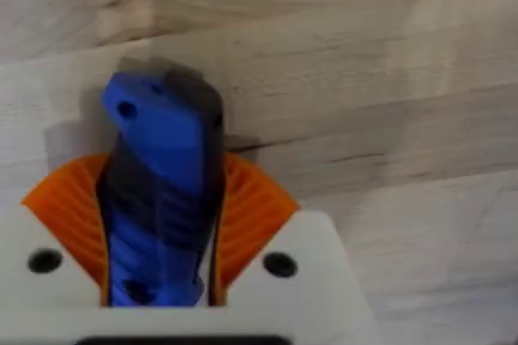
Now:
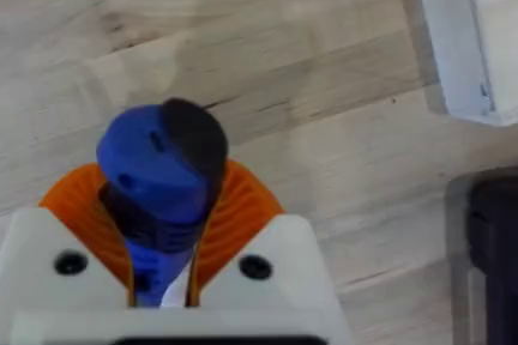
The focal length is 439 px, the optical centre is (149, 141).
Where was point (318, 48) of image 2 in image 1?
[467, 79]
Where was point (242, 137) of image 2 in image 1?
[296, 193]
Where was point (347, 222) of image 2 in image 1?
[405, 300]
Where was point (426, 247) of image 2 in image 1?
[493, 331]
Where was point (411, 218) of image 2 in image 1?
[492, 303]
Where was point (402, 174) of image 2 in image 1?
[507, 257]
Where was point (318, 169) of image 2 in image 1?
[392, 242]
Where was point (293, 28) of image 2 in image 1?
[439, 40]
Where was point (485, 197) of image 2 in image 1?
out of view
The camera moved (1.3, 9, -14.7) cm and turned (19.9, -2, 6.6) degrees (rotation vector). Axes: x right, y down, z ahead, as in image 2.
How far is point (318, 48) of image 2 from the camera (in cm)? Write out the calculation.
Match in image 1: (467, 79)
Lens distortion: small
With the camera's turn undone = (467, 79) rotated by (-19.9, 2, -6.6) degrees = (489, 195)
Parallax in x = 489 - 318 = 171 px
Pixels from centre = 489 - 149 = 340 px
Depth = (focal length * move right - pixels from centre * move ahead) / parallax = (439 * 1.3 - 340 * (-14.7)) / 171 = (570.7 - (-4998)) / 171 = 5568.7 / 171 = 32.6 cm
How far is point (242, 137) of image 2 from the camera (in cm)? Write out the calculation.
Match in image 1: (296, 193)
Lens distortion: small
With the camera's turn undone = (296, 193) rotated by (-19.9, 2, -6.6) degrees = (345, 341)
Parallax in y = 341 - 137 = 204 px
Pixels from centre = 341 - 141 = 200 px
Depth = (focal length * move down - pixels from centre * move ahead) / parallax = (439 * 9 - 200 * (-14.7)) / 204 = (3951 - (-2940)) / 204 = 6891 / 204 = 33.8 cm
